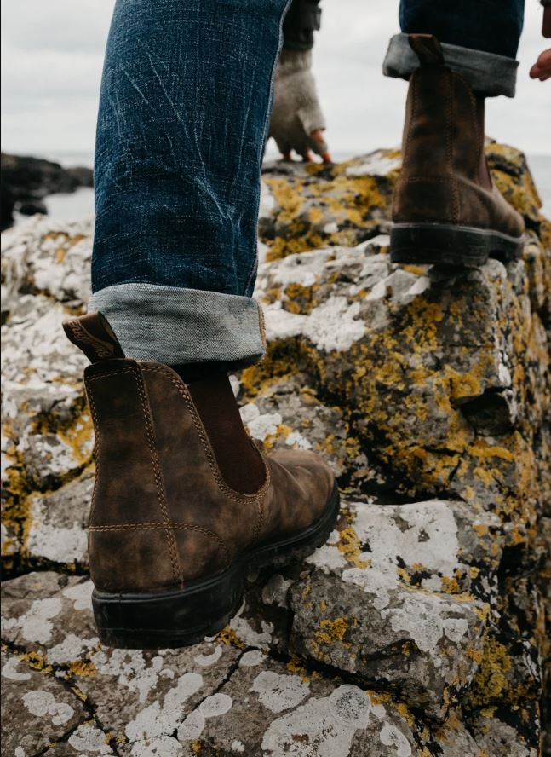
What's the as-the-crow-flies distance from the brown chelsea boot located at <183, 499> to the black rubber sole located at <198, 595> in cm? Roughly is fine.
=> Approx. 6 centimeters
